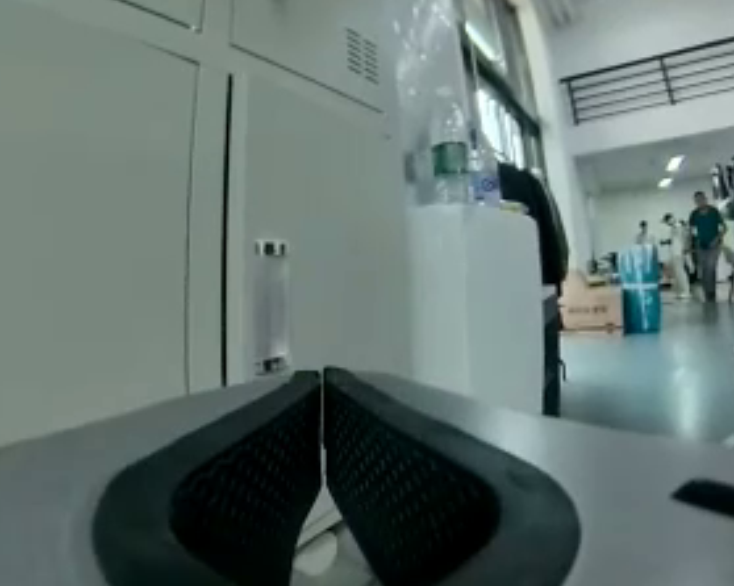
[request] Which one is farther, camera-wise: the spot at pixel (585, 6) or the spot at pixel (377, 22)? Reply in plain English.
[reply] The spot at pixel (585, 6) is farther.
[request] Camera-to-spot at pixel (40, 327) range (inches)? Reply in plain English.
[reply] I'd say 7.5 inches.
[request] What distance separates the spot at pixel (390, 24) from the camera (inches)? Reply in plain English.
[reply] 19.8 inches from the camera.
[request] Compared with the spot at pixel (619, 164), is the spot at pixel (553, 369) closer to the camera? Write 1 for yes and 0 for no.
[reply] 1
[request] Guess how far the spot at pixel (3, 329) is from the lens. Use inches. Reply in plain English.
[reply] It's about 6.8 inches away.
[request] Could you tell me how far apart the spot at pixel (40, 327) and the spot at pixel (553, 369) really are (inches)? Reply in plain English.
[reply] Estimated: 67.7 inches.
